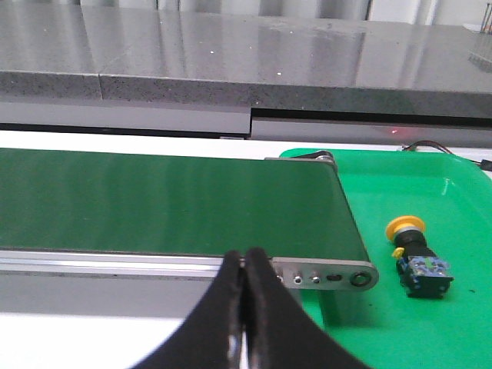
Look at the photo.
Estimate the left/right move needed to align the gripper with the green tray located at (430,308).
Around 16.0 cm right.
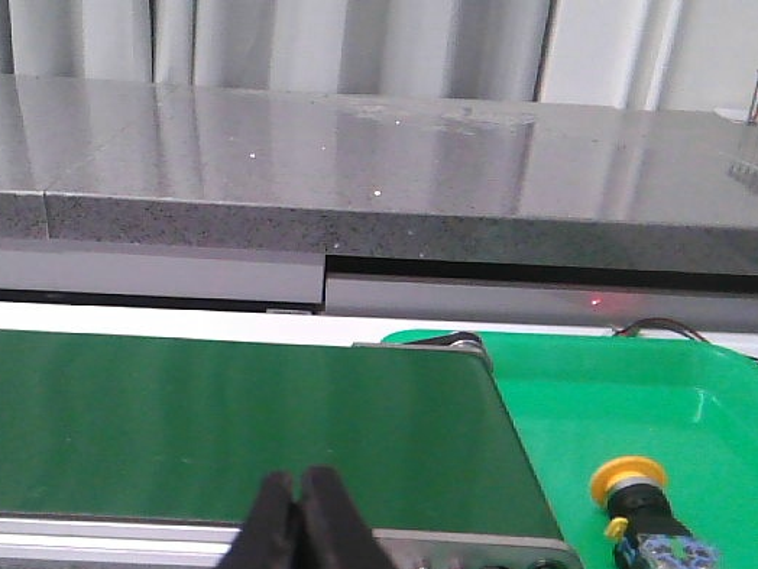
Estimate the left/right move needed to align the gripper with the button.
Around 16.0 cm right.
